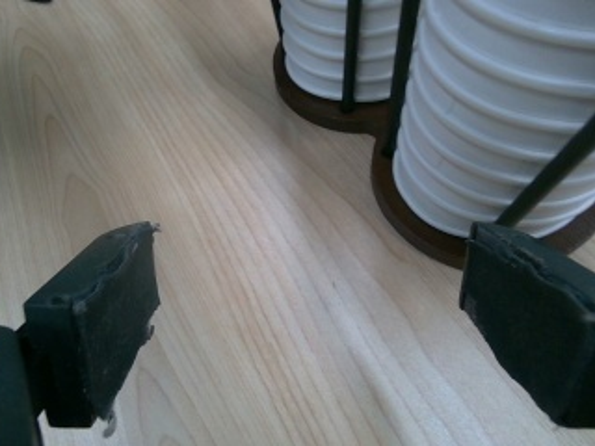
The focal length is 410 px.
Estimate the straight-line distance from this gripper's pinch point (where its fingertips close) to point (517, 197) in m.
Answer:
0.079

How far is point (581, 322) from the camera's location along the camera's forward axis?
2.53 inches

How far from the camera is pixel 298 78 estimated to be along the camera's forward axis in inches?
9.13

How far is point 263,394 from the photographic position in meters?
0.167

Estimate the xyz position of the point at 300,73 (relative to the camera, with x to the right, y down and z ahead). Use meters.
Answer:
(0.001, -0.084, 0.227)

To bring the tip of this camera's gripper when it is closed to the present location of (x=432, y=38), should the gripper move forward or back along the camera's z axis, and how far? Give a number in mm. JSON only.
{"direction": "forward", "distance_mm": 19}

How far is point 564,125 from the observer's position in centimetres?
11.6

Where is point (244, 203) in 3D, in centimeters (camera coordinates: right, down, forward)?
(-2.8, -1.0, 21.5)

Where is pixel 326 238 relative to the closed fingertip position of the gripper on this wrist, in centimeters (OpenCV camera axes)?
(1.1, 0.1, 8.8)

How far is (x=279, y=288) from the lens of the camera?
0.622ft

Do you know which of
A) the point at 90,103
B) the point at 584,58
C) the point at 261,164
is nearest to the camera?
the point at 584,58

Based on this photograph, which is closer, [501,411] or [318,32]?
[501,411]

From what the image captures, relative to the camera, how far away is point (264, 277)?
19.3cm

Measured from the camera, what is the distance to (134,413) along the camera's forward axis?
0.166m

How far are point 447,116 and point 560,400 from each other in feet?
0.315

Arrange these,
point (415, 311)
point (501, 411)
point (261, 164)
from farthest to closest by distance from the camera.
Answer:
point (261, 164) → point (415, 311) → point (501, 411)

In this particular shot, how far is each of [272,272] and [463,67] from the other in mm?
117

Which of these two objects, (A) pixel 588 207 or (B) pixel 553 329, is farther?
(A) pixel 588 207

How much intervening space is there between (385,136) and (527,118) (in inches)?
3.41

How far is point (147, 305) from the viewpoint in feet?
0.304

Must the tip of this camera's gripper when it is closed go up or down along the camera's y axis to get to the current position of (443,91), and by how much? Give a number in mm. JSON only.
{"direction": "up", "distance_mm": 50}

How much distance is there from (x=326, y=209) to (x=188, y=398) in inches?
4.31

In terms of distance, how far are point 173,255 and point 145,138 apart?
0.086 m

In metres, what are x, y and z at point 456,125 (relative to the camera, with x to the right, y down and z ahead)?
(0.053, -0.033, 0.138)

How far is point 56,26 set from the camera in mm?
311

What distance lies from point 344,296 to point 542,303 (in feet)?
0.384

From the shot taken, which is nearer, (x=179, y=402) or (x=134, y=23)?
(x=179, y=402)
